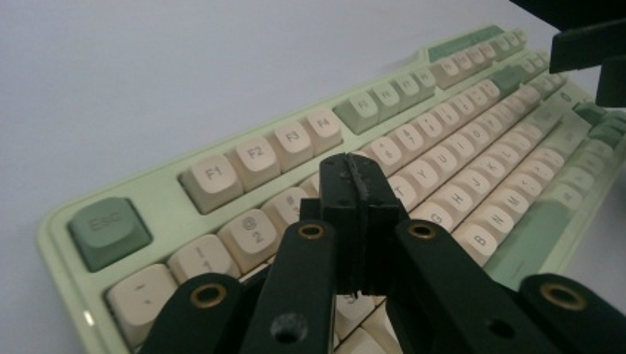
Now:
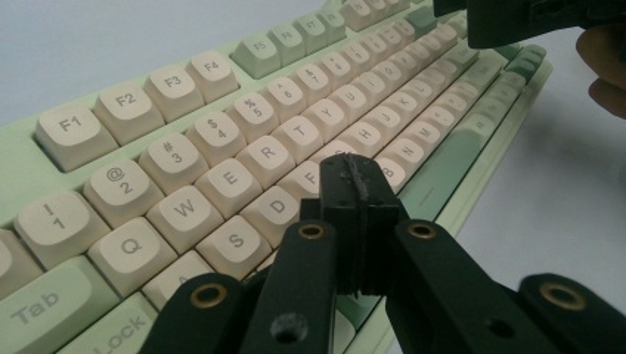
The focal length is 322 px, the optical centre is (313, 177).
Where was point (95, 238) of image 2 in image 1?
hidden
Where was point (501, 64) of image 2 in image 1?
[586, 130]
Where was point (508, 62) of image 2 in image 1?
[591, 129]
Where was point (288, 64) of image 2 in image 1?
[383, 121]
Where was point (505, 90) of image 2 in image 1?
[591, 160]
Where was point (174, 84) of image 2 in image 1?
[294, 139]
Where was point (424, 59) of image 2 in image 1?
[509, 122]
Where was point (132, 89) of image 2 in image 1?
[260, 141]
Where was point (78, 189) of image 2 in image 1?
[214, 231]
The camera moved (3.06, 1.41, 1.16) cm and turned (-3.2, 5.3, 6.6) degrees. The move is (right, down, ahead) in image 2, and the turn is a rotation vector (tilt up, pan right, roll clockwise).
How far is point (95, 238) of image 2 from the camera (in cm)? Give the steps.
In image 1: hidden, so can't triangulate
Depth by eye ≈ 9.3 cm
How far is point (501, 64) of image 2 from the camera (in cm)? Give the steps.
In image 1: (586, 130)
Lens distortion: small
Without the rotation = (586, 130) rotated by (3.2, -5.3, -6.6) degrees = (534, 88)
Parallax in x = 534 - 501 = 33 px
Pixels from centre = 534 - 313 = 221 px
Depth = (focal length · move right - pixels from centre · move ahead) / parallax = (322 · 3.06 - 221 · 1.16) / 33 = (985.32 - 256.36) / 33 = 728.96 / 33 = 22.1 cm
